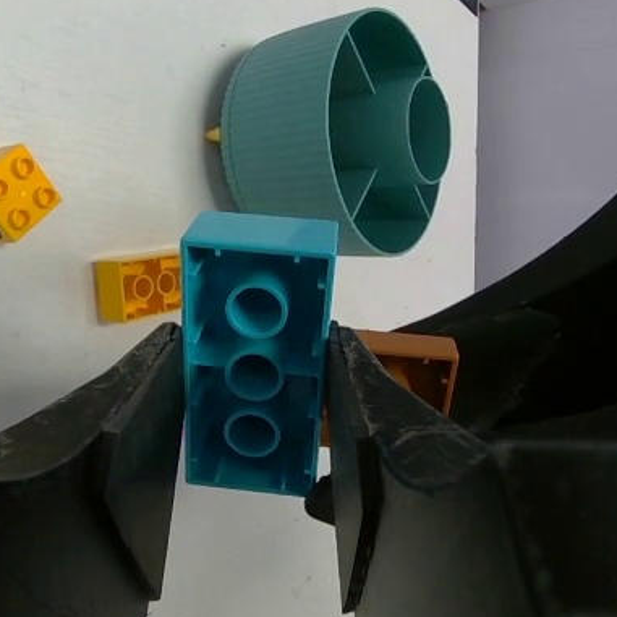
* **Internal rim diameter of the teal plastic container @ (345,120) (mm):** 59
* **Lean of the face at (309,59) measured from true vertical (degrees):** 1
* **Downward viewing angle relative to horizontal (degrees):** 35
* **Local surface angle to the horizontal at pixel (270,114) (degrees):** 87
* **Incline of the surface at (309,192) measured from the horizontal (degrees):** 89
